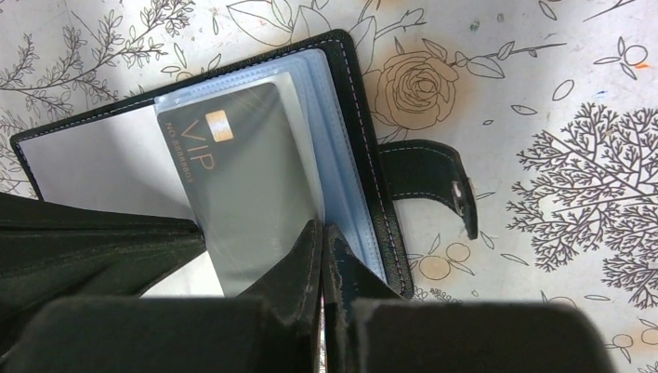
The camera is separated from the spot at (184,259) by 17.1cm.
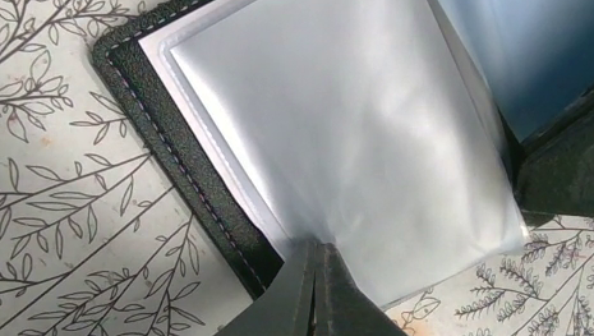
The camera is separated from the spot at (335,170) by 14.5cm.
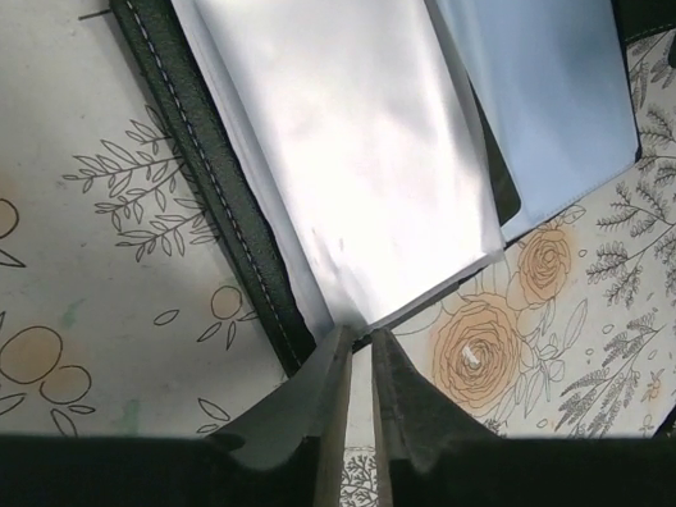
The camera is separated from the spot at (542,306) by 19.4cm.
